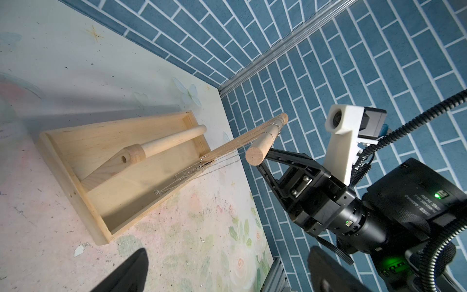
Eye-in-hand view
### In order to align with the pale natural-wood jewelry display stand located at <67, 176>, should the arm translate left or right?
[A] left
[B] right
[A]

